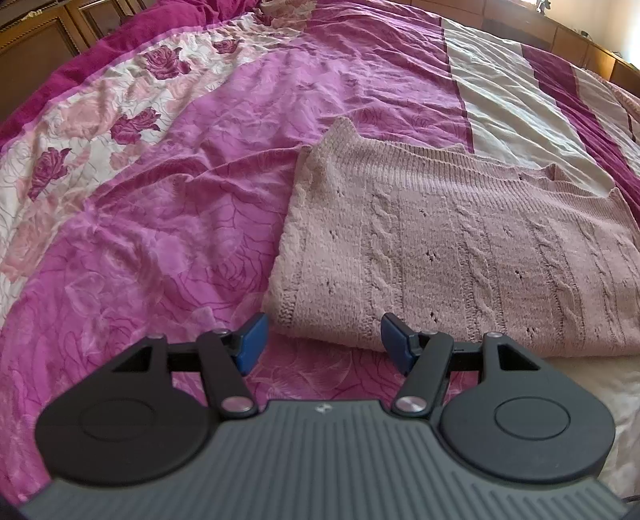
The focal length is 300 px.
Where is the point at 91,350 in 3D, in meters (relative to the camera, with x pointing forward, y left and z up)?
(0.164, 0.177, -0.080)

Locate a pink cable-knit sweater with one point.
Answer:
(460, 248)

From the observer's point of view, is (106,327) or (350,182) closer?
(106,327)

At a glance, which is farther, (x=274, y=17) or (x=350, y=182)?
(x=274, y=17)

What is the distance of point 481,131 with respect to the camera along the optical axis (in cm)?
36.5

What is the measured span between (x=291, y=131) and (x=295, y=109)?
0.196ft

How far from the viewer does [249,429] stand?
52mm

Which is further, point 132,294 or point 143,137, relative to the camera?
point 143,137

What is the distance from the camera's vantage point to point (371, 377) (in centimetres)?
16.9

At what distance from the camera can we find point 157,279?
0.677 feet

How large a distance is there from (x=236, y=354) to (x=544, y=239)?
0.275 m

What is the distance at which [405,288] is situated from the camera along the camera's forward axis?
0.202 meters

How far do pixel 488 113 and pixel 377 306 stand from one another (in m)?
0.420

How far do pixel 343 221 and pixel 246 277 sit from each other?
3.45 inches

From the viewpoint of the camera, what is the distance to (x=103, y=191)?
274mm

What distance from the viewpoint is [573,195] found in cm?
27.8

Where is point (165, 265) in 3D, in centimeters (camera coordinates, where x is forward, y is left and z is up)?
(21.3, 12.7, -1.6)

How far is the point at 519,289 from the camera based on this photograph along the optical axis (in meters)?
0.196
